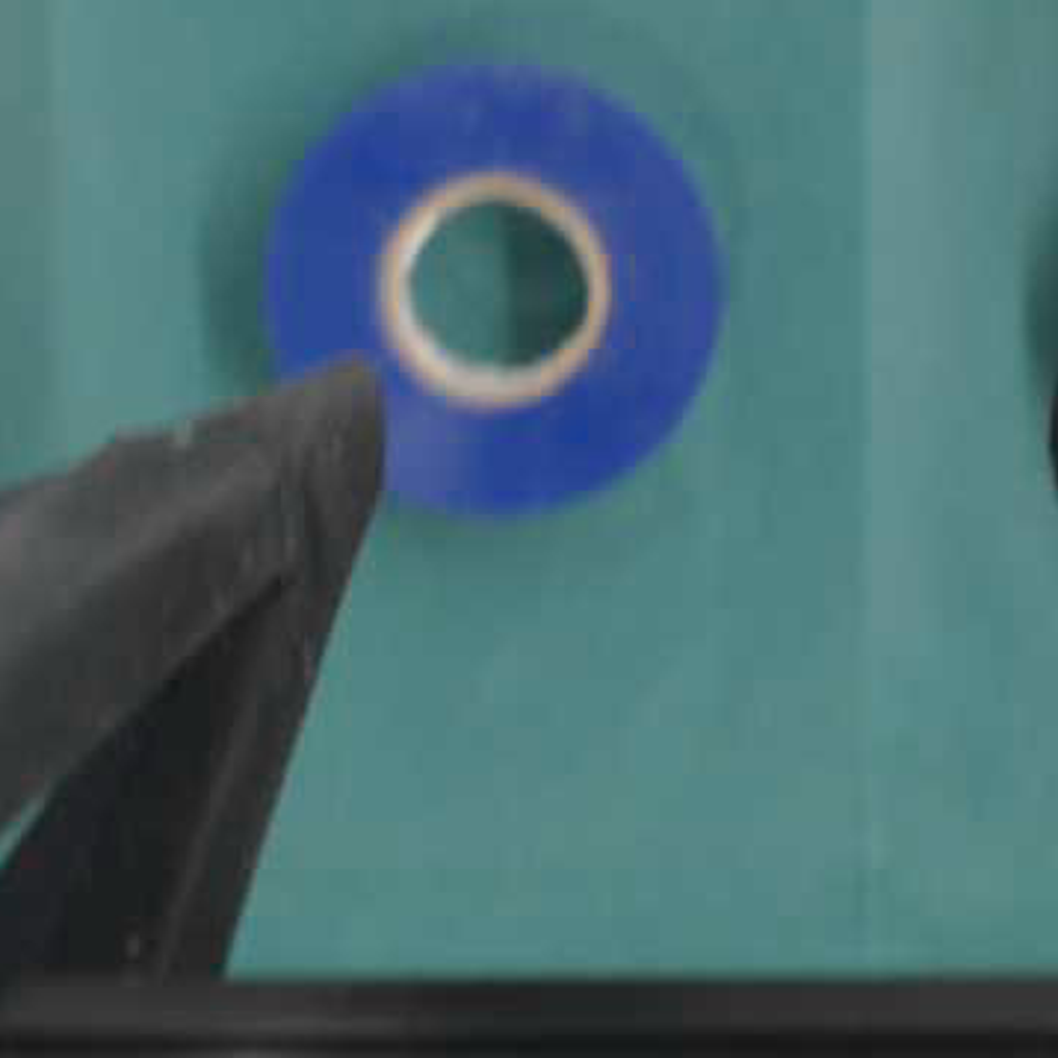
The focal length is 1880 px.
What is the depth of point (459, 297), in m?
0.327
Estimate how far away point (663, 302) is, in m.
0.311
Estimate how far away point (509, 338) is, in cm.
32.8
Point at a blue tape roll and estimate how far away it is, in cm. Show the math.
Pixel: (483, 438)
Opposite edges: (352, 113), (644, 454)
Span in the image = sqrt((644 - 352)^2 + (454 - 113)^2) = 449 px
Physical span: about 7.4 cm
Depth = focal length * physical span / span in the image = 1880 * 7.4 / 449 = 31.0 cm
